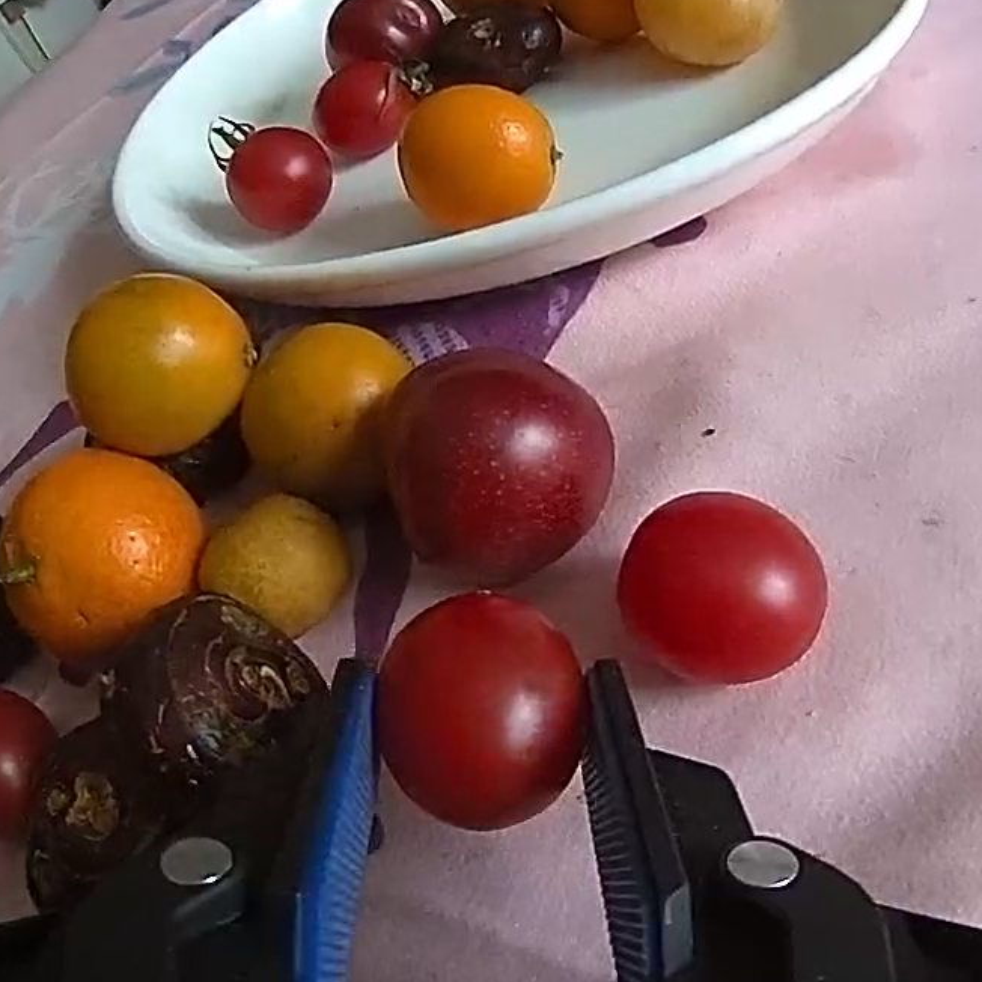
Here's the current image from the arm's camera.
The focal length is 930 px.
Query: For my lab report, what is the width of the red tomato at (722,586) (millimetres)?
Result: 31 mm
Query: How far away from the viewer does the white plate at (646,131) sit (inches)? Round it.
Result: 9 in
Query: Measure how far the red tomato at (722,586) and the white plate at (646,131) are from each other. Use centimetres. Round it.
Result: 15 cm
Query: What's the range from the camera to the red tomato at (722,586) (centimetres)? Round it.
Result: 13 cm
